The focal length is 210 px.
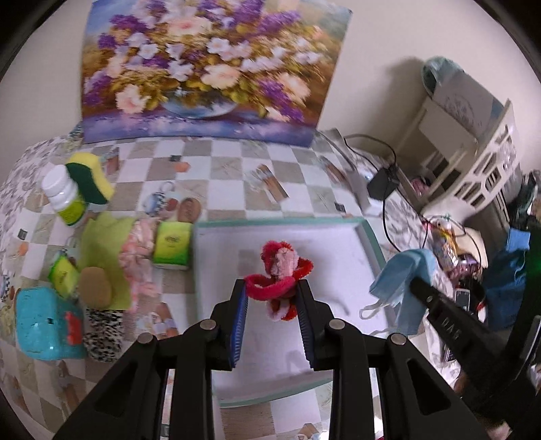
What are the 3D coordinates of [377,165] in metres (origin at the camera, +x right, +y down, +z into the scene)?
(0.333, -0.209, 0.555)

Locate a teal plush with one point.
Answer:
(46, 328)

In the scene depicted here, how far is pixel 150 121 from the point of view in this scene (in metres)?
0.359

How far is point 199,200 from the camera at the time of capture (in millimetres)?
323

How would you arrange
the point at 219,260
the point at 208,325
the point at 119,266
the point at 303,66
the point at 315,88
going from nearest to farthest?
the point at 208,325
the point at 119,266
the point at 219,260
the point at 303,66
the point at 315,88

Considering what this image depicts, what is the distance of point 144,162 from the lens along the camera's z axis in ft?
1.116

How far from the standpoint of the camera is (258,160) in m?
0.406

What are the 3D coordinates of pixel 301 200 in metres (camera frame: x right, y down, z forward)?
(0.059, -0.060, 0.377)

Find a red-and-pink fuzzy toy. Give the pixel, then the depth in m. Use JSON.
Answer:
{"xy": [281, 271], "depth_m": 0.118}

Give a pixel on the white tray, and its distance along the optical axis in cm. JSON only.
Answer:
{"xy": [369, 234], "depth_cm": 34.7}

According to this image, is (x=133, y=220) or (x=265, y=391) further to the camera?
(x=133, y=220)

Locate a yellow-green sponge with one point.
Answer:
(90, 181)

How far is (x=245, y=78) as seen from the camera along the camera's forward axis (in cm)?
34.2

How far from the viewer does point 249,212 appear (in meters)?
0.335

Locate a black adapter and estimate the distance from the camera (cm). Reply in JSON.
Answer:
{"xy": [384, 183], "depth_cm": 35.6}

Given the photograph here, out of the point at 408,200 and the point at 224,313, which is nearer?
the point at 224,313

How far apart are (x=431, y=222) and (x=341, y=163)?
1.073ft

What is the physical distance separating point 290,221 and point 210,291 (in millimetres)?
155

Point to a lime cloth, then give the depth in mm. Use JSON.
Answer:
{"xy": [101, 244], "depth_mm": 184}

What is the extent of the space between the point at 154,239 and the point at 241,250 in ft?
0.411

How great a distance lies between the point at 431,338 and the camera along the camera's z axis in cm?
28.1

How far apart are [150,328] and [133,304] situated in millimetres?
37

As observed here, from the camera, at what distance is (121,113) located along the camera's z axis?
32.1 centimetres
